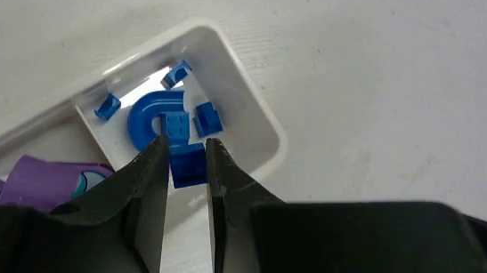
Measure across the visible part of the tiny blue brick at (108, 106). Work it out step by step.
Physical size ≈ 1.6 cm
Endpoints: (99, 117), (116, 98)
Size in pixels = √((116 - 99)² + (117 - 98)²) = 25 px
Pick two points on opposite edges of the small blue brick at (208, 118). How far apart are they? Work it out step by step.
Physical size ≈ 1.7 cm
Endpoints: (194, 123), (218, 115)
Size in pixels = √((218 - 194)² + (123 - 115)²) = 25 px
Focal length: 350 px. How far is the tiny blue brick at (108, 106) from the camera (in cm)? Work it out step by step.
Distance = focal length · physical size / size in pixels = 350 · 1.6 / 25 = 22.4 cm
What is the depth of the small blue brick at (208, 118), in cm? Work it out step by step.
Distance = focal length · physical size / size in pixels = 350 · 1.7 / 25 = 23.8 cm
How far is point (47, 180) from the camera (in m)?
0.176
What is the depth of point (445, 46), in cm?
32.1
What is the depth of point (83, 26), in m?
0.239
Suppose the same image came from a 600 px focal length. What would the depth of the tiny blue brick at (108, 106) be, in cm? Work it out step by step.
Distance = focal length · physical size / size in pixels = 600 · 1.6 / 25 = 38.4 cm
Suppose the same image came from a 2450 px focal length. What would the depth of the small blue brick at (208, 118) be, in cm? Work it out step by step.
Distance = focal length · physical size / size in pixels = 2450 · 1.7 / 25 = 166.6 cm
